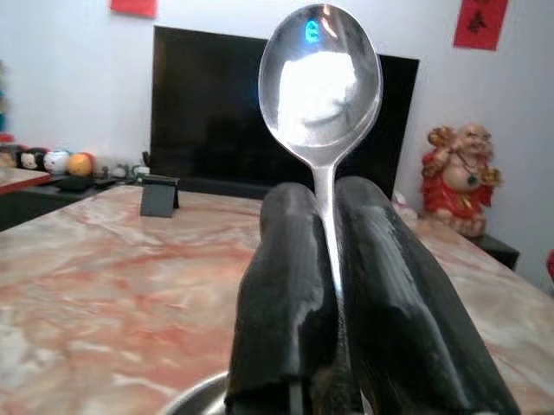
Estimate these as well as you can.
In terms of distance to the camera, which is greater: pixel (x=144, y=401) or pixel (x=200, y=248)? pixel (x=200, y=248)
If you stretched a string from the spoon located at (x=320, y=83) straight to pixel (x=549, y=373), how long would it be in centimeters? 41.9
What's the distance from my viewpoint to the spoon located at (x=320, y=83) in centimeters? 11.9
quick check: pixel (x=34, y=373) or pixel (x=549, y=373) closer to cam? pixel (x=34, y=373)
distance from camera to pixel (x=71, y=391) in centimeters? 27.4
